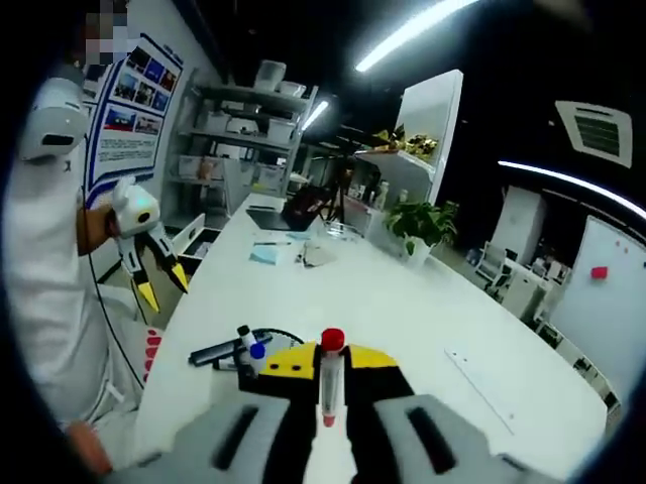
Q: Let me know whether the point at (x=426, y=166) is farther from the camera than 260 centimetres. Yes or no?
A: No.
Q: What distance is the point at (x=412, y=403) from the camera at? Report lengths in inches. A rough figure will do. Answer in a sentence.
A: From the lens, the point at (x=412, y=403) is about 2 inches away.
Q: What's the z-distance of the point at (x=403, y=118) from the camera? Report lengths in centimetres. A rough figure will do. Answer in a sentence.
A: The estimated depth of the point at (x=403, y=118) from the camera is 157 centimetres.
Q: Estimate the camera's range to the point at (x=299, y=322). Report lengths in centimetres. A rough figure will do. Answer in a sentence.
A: The point at (x=299, y=322) is at a depth of 41 centimetres.
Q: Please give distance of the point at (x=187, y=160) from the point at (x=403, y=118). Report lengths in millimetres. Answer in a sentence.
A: The actual distance between the point at (x=187, y=160) and the point at (x=403, y=118) is close to 2384 millimetres.
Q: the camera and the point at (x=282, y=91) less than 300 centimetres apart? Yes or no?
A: Yes.
